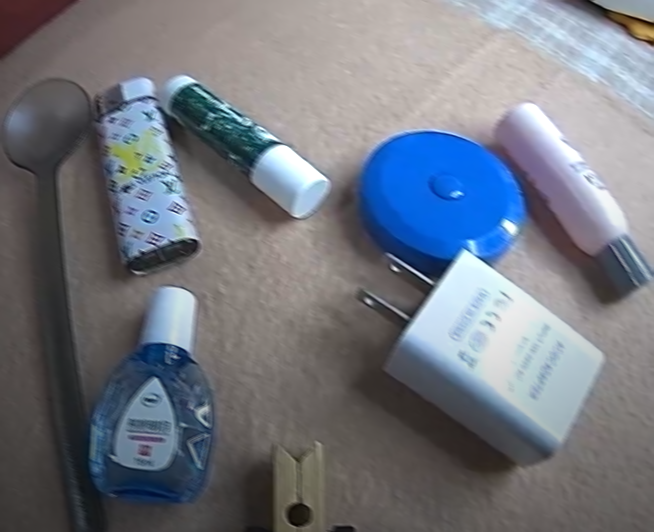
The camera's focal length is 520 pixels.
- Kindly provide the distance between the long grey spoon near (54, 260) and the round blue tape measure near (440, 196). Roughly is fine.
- 12 centimeters
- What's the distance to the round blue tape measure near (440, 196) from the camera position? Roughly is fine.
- 15 centimeters
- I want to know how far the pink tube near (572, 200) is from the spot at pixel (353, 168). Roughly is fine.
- 7 centimeters
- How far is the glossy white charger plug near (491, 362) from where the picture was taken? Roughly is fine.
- 12 centimeters
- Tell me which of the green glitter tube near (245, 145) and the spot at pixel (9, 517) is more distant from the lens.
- The green glitter tube near (245, 145)
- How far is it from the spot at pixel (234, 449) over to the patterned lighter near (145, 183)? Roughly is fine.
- 9 centimeters
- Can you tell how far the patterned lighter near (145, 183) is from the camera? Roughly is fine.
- 16 centimeters
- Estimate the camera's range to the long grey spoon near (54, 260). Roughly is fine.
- 15 centimeters
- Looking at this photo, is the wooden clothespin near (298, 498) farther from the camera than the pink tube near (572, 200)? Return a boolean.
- False
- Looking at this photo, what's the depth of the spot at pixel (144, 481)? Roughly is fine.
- 11 centimeters
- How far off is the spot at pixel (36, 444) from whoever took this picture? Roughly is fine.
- 13 centimeters
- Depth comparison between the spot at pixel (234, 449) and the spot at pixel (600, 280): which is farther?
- The spot at pixel (600, 280)
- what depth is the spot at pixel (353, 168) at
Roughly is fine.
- 18 centimeters
